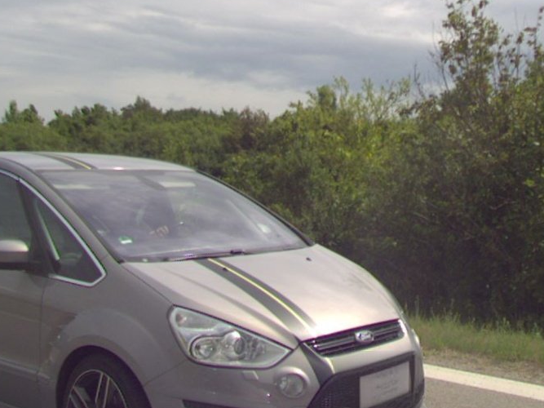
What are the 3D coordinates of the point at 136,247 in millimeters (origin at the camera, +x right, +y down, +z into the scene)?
(-809, 250, 4944)

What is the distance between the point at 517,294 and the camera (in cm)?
1132

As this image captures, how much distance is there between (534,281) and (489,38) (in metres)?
4.16

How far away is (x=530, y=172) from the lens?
11.6 m

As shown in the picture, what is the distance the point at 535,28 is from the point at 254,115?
199 ft

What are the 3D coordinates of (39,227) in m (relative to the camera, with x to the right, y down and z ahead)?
(-1.78, 0.17, 6.35)

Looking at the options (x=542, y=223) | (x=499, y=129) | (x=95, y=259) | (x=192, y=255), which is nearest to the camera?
(x=95, y=259)

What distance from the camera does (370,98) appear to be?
17710 mm

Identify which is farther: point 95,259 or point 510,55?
point 510,55

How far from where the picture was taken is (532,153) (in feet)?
39.5

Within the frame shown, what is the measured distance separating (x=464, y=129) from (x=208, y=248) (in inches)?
360

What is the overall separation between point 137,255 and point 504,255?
804 cm

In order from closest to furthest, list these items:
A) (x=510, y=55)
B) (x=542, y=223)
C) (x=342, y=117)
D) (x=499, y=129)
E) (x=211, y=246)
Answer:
1. (x=211, y=246)
2. (x=542, y=223)
3. (x=499, y=129)
4. (x=510, y=55)
5. (x=342, y=117)

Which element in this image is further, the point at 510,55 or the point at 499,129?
the point at 510,55

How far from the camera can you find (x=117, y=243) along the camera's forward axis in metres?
4.79

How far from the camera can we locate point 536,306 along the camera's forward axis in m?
11.7

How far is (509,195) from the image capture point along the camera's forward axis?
38.1ft

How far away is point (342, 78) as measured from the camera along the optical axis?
60.7 ft

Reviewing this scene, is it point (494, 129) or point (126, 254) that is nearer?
point (126, 254)

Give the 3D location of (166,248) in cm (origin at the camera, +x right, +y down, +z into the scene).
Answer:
(-64, 26, 505)

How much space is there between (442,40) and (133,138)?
5995 centimetres

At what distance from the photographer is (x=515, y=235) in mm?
11911

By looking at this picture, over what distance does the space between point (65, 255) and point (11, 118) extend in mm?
75514
